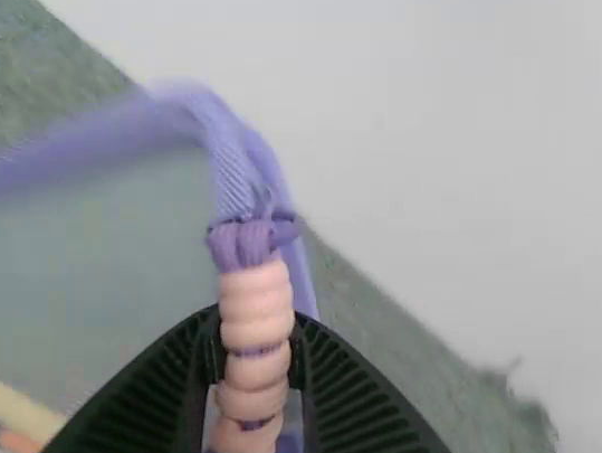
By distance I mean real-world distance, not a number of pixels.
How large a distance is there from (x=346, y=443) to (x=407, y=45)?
387 millimetres

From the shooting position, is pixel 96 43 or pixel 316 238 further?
pixel 316 238

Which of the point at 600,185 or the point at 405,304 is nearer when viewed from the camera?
the point at 600,185

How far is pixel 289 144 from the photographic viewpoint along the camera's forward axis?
0.475 m

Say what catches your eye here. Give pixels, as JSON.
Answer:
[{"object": "purple-edged pouch", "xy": [92, 249]}]

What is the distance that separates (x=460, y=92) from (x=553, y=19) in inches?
3.28

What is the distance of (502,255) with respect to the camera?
0.503 m

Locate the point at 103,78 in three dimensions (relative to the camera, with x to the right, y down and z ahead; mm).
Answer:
(-178, -132, 454)

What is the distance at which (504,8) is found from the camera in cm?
39.6

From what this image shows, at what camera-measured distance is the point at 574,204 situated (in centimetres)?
47.2

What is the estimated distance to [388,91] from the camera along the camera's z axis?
43.6 cm

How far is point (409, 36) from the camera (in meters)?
0.412

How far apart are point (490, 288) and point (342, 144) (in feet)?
0.714

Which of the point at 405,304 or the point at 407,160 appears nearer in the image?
the point at 407,160

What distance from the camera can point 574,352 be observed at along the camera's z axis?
1.792ft

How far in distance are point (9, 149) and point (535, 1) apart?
1.313ft

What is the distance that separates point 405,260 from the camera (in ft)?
1.716

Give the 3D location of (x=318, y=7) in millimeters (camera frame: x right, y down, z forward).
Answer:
(14, -174, 407)
